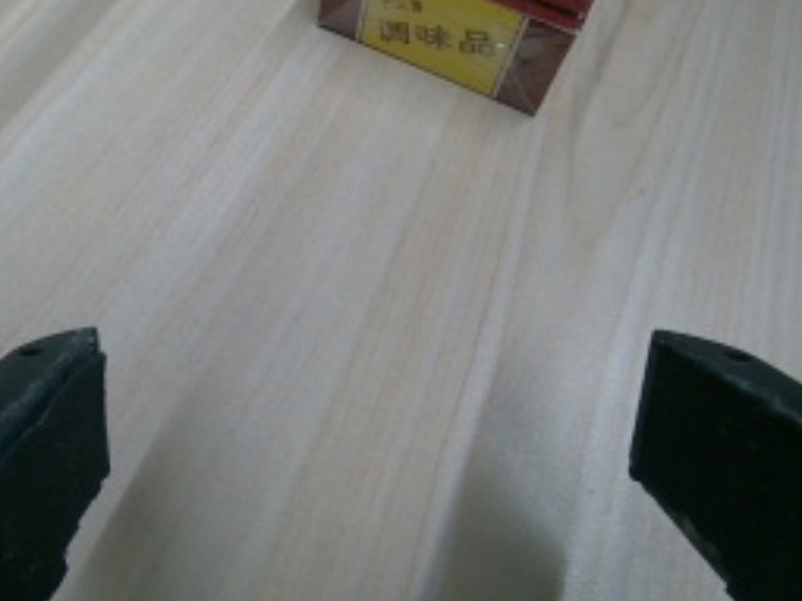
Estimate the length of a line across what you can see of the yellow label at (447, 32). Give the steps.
Real span: about 3.5 cm
Edge pixels: (369, 0), (506, 56)
Span in the image = sqrt((506 - 369)^2 + (56 - 0)^2) = 148 px
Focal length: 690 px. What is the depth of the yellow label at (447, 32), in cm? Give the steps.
Depth = focal length * real span / span in the image = 690 * 3.5 / 148 = 16.3 cm
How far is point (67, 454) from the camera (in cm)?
8.0
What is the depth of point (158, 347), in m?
0.127
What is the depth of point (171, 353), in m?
0.127
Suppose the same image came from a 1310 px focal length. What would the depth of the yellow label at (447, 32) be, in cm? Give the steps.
Depth = focal length * real span / span in the image = 1310 * 3.5 / 148 = 31.0 cm
